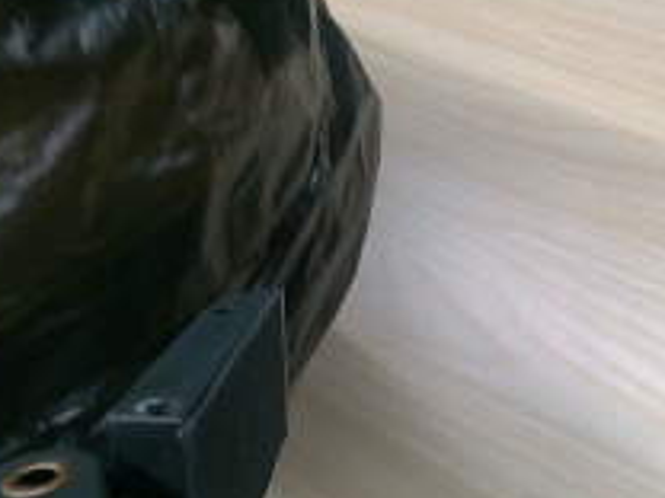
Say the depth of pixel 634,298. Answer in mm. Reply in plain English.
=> From where the picture was taken, pixel 634,298 is about 276 mm away.
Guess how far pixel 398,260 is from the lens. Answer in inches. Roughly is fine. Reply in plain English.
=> Pixel 398,260 has a depth from the camera of 13 in.
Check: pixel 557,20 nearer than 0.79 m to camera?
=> Yep
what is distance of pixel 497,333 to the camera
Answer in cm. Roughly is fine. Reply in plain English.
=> Pixel 497,333 sits 28 cm from the camera.
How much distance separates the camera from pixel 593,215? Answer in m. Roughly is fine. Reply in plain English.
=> Relative to the camera, pixel 593,215 sits at a depth of 0.30 m.
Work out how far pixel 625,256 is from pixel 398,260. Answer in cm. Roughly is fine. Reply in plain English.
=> The vector from pixel 625,256 to pixel 398,260 has a length of 10 cm.
